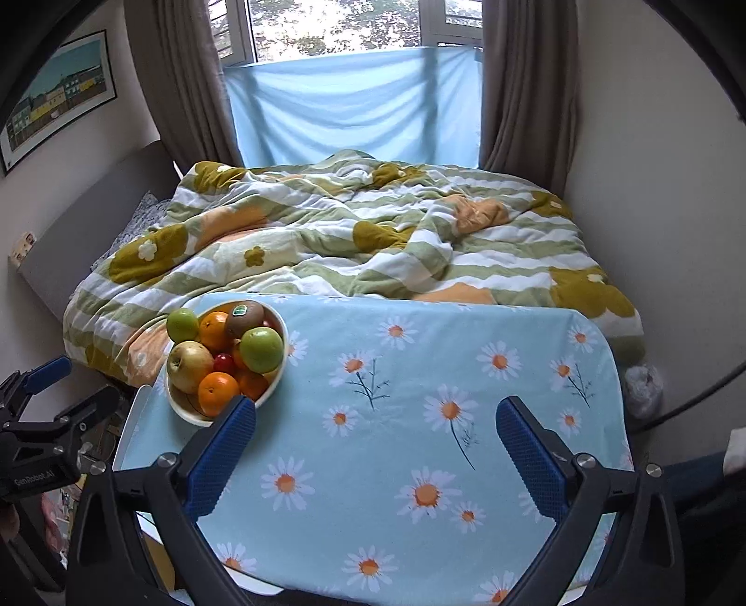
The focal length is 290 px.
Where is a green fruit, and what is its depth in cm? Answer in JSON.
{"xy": [262, 348], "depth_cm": 31.1}
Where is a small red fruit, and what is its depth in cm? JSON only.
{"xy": [224, 362], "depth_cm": 33.6}
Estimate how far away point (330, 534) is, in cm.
23.4
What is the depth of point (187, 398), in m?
0.329
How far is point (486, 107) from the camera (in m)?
0.973
